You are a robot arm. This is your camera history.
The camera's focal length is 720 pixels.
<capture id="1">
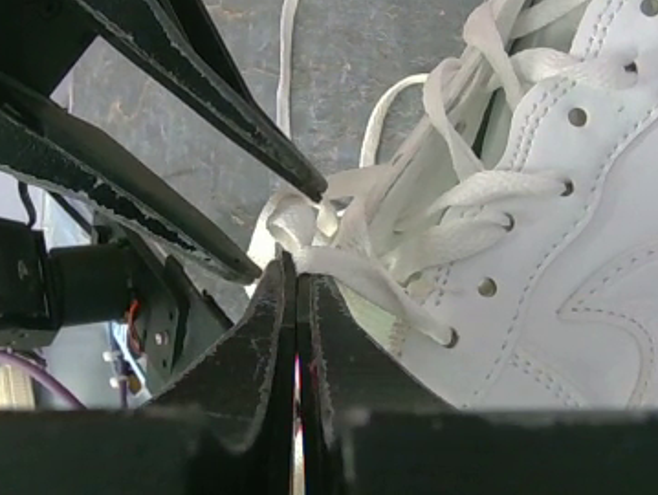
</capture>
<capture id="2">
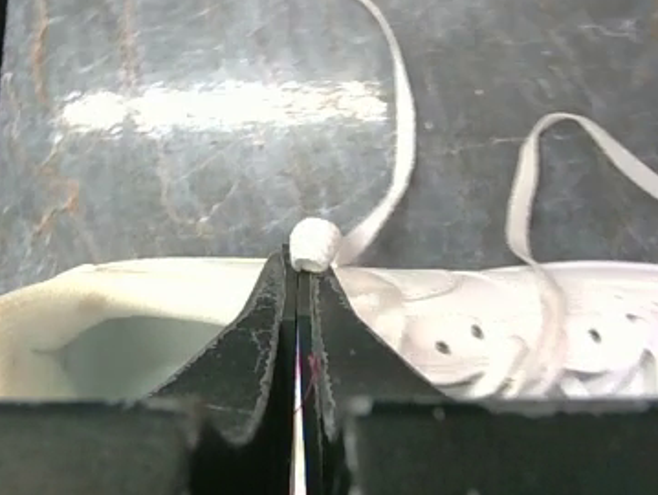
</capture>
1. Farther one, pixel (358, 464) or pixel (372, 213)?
pixel (372, 213)
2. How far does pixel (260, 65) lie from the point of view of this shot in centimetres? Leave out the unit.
31.3
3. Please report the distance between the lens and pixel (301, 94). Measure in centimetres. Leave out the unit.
31.0
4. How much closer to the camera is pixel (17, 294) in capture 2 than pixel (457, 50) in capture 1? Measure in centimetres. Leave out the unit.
7.6
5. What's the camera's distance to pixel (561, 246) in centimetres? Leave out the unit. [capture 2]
29.6
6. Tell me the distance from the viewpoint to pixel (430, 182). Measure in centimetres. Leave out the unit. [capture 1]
15.6
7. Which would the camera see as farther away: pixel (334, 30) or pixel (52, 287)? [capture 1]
pixel (52, 287)
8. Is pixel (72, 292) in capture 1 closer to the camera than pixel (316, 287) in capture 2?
No.
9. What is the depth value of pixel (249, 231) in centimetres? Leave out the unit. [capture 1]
42.9
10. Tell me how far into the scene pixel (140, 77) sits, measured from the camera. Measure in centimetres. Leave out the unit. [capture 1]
55.8
